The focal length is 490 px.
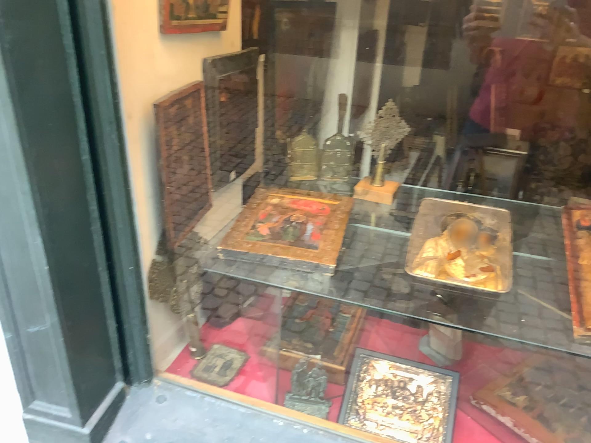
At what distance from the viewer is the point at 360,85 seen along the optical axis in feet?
2.65

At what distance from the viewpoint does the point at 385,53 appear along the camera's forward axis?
2.53 ft

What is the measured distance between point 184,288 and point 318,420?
0.52 metres

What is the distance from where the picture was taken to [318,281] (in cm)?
106

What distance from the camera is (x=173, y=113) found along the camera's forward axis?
3.82ft

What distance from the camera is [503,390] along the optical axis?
4.06 feet

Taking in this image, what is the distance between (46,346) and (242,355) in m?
0.55

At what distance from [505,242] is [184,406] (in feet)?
2.81

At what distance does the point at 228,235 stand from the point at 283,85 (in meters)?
0.42

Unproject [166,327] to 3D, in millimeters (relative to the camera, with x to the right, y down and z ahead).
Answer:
(-361, 308, 1419)

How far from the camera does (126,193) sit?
1082 mm

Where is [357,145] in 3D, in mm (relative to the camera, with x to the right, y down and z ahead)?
(119, -135, 861)

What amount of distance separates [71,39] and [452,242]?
0.81 m

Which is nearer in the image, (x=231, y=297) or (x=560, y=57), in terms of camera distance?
(x=560, y=57)

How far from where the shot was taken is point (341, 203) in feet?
3.11

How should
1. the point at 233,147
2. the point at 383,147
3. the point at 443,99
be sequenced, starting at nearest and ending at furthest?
the point at 443,99, the point at 383,147, the point at 233,147

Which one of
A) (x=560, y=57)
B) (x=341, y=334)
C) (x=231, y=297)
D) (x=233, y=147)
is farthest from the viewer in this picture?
(x=231, y=297)

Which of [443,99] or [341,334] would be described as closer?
[443,99]

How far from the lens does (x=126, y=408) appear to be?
1.22m

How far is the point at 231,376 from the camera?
1.35 meters

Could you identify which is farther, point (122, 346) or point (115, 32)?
point (122, 346)

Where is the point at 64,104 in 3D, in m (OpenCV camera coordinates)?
(-0.41, -0.22, 0.89)

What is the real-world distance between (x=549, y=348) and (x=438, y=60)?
58 cm
